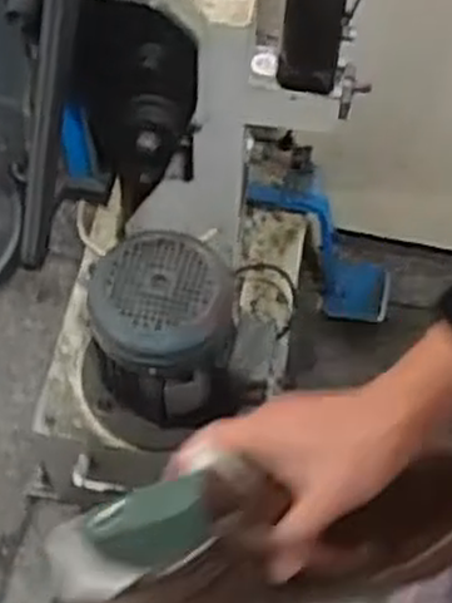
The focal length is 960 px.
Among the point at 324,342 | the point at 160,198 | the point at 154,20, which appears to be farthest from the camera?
the point at 324,342

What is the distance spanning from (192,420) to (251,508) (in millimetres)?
646

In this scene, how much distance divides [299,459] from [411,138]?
0.87m

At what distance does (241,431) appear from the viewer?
0.56 metres

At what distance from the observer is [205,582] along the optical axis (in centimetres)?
56.4

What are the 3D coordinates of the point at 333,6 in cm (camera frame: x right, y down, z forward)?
(10.1, -27.5, 88.2)

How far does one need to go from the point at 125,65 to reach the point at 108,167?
0.766 feet

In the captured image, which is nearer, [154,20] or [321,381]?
[154,20]

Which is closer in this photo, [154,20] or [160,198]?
[154,20]

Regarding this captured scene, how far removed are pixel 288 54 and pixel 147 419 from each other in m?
0.50

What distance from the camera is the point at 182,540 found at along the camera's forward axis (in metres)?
0.56

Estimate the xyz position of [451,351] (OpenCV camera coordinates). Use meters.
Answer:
(0.123, 0.027, 0.524)

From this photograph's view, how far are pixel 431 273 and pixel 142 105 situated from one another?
76.0 cm

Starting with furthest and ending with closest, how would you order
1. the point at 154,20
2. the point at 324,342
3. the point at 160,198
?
the point at 324,342, the point at 160,198, the point at 154,20

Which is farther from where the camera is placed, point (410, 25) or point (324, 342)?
point (324, 342)

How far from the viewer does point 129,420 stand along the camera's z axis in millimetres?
1198

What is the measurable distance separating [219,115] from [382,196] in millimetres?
545

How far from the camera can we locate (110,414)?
1.20 m

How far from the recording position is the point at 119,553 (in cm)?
57.2

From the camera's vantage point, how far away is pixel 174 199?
3.733ft

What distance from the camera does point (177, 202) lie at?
1.14 metres

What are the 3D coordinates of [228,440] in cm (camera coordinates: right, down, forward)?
(0.2, 8.1, 56.7)

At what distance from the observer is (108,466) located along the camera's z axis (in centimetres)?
121.1
